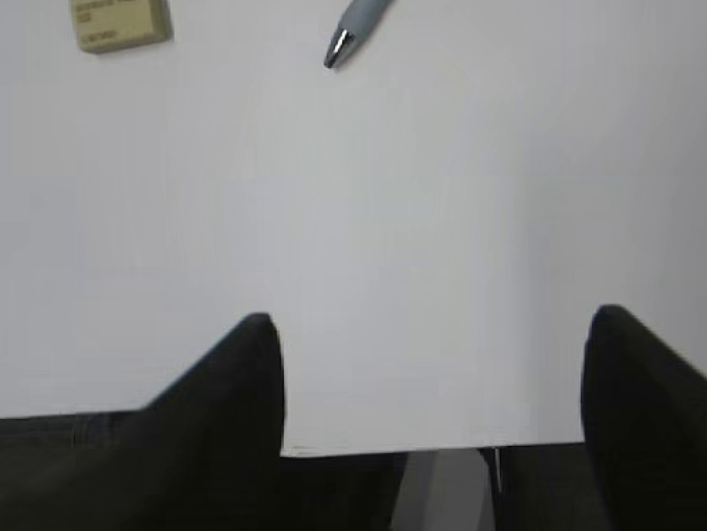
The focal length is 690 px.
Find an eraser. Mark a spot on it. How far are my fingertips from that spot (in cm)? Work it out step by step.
Where the fingertips would meet: at (434, 365), depth ≈ 12.1 cm
Eraser: at (121, 17), depth ≈ 26.8 cm
Forward = object depth - fingertip depth = 26.8 - 12.1 = 14.7 cm
Right of the fingertips ≈ -12.1 cm
Down from the fingertips ≈ -10.2 cm
Straight-line distance = √(forward² + right² + down²) = √(14.7² + (-12.1)² + (-10.2)²) = 21.6 cm
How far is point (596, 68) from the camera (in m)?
0.265
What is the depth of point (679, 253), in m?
0.268
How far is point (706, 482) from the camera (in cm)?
7.3
